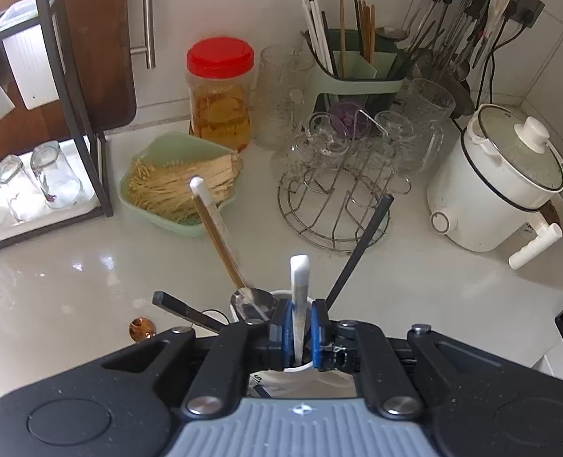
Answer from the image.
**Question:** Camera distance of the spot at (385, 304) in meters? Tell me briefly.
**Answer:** 0.416 metres from the camera.

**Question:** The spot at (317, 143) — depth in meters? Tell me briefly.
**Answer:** About 0.403 metres from the camera.

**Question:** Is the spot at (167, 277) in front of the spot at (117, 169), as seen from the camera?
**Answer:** yes

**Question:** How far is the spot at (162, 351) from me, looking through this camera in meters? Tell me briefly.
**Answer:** Around 0.080 metres.

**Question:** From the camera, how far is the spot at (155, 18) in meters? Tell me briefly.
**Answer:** 0.367 metres from the camera.

